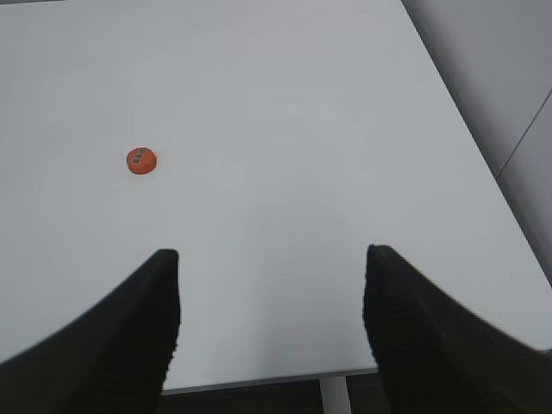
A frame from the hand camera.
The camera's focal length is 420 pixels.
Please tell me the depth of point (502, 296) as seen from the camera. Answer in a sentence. The depth of point (502, 296) is 0.379 m.
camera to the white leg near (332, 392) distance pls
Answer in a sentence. Seen from the camera, the white leg near (332, 392) lies at a depth of 0.367 m.
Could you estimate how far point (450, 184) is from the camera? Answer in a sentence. The camera is separated from point (450, 184) by 0.454 m.
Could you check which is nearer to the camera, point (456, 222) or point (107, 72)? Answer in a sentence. The nearer to the camera, of point (456, 222) and point (107, 72), is point (456, 222).
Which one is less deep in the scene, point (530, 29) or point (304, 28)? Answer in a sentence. Looking at point (530, 29) and point (304, 28), the camera sits closer to point (530, 29).
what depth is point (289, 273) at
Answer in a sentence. As far as I can tell, point (289, 273) is 0.391 m from the camera.
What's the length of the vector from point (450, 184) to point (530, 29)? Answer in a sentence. The estimated distance from point (530, 29) to point (450, 184) is 0.171 m.
